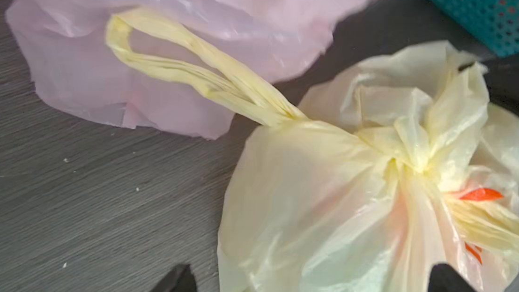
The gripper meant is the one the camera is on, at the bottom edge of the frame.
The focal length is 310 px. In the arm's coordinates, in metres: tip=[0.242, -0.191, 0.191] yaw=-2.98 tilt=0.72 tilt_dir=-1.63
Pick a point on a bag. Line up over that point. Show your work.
Bag: pixel (380, 178)
Where the gripper would land: (280, 249)
Error right in the image ≈ 0.047 m
Error up in the image ≈ 0.031 m
Image right, in the arm's axes = (cos(yaw), sin(yaw)) = (cos(-2.98), sin(-2.98)) = (-0.987, -0.161)
Image up, in the arm's axes = (-sin(yaw), cos(yaw)) = (0.161, -0.987)
Move = error right * image right + error up * image up = 0.047 * (-0.987, -0.161) + 0.031 * (0.161, -0.987) = (-0.041, -0.038) m
Target = tip + move = (0.242, -0.191) + (-0.041, -0.038) = (0.201, -0.229) m
Distance to move = sqrt((-0.041)^2 + (-0.038)^2) = 0.056 m
Lined up before moving (within 0.02 m)? 0.056 >= 0.02, so no
